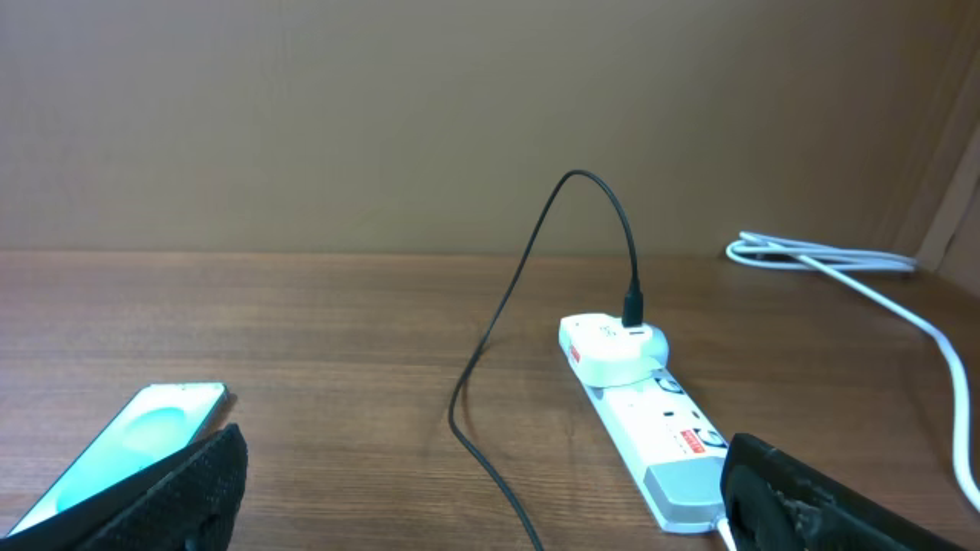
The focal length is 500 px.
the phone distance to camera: 361 mm
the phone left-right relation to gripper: Left
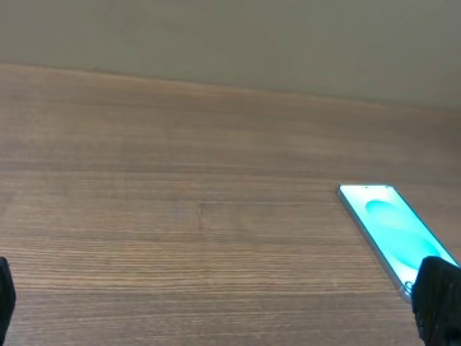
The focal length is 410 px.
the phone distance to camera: 390 mm
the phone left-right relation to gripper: Right
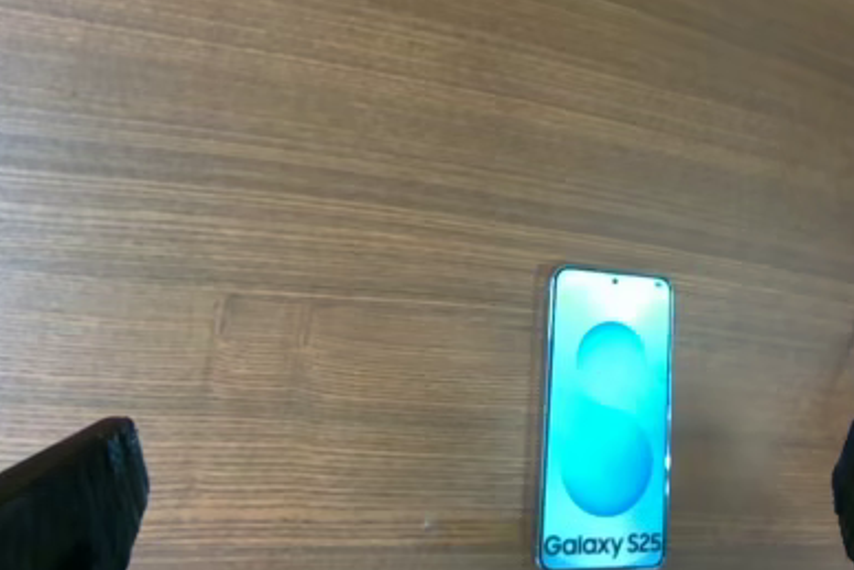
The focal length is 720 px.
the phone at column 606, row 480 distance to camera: 353 mm
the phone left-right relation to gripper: Right
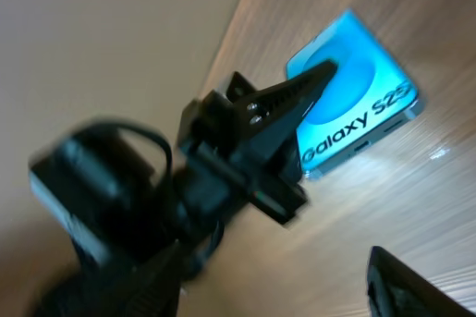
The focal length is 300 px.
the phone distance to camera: 166 mm
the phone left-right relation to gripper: Right
